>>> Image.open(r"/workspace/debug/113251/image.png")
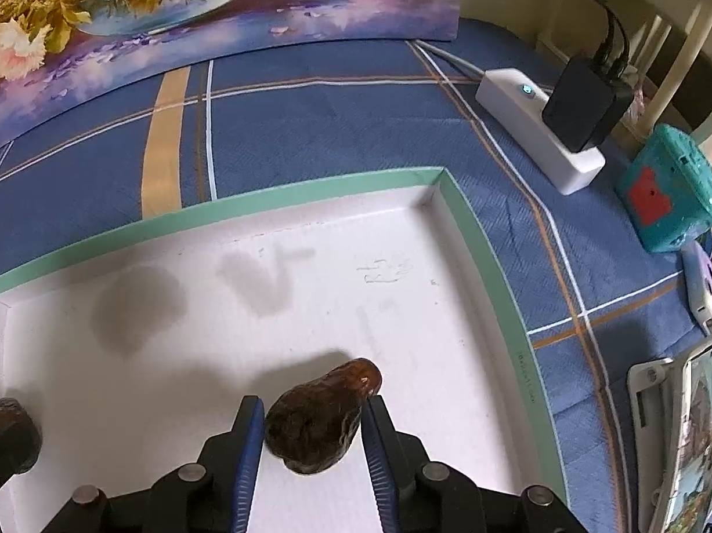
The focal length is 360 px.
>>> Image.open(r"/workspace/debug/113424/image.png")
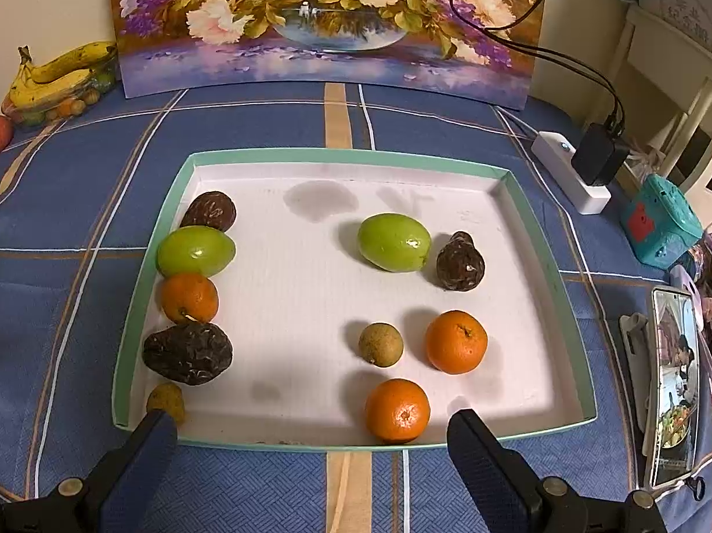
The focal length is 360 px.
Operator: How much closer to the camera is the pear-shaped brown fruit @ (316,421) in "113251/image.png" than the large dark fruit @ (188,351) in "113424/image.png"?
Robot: 0.060 meters
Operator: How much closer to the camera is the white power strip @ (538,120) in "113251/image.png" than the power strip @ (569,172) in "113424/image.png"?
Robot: 0.104 meters
